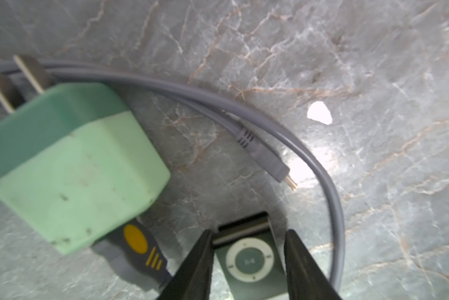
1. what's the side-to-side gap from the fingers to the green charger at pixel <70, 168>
5.5 centimeters left or so.
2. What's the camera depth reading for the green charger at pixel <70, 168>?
That's 5.8 centimeters.
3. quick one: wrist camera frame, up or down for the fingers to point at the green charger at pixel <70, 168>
Shift up.
